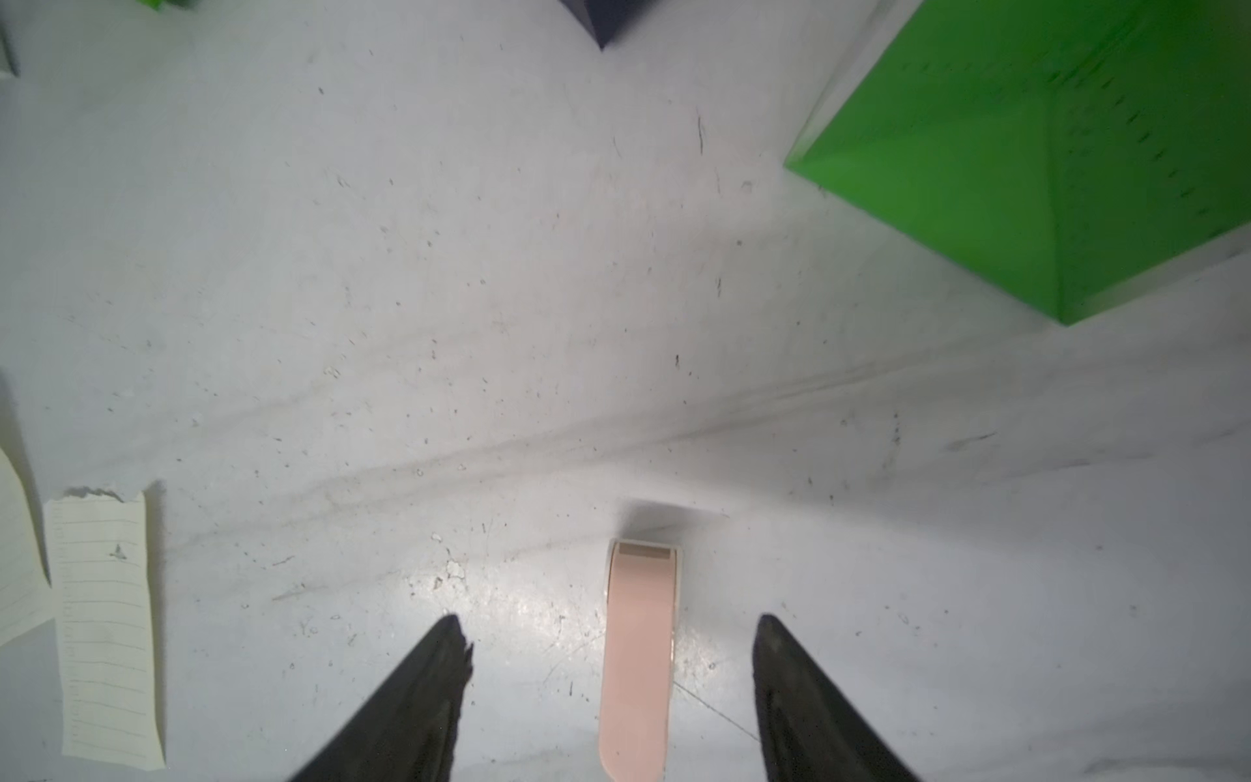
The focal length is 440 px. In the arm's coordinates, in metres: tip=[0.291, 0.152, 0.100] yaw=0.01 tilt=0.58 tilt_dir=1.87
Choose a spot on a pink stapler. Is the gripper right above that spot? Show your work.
Pink stapler: pixel (640, 651)
Going straight down, the gripper lands at: (641, 565)
Offset right in the image ≈ 0.000 m
Offset up in the image ≈ -0.026 m
Image right, in the arm's axes = (cos(yaw), sin(yaw)) = (cos(0.01), sin(0.01)) = (1.000, 0.010)
Image up, in the arm's axes = (-sin(yaw), cos(yaw)) = (-0.010, 1.000)
Move = offset right * image right + offset up * image up = 0.000 * (1.000, 0.010) + (-0.026) * (-0.010, 1.000) = (0.000, -0.026) m
Goal = tip + move = (0.291, 0.152) + (0.000, -0.026) = (0.291, 0.126) m
Length of the move = sqrt(0.000^2 + (-0.026)^2) = 0.026 m
Lined up (within 0.02 m)? 0.026 >= 0.02, so no
